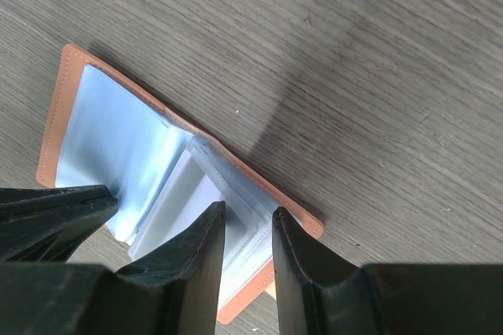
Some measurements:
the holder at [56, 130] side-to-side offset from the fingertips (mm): left by 112
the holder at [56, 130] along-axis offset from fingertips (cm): 5.7
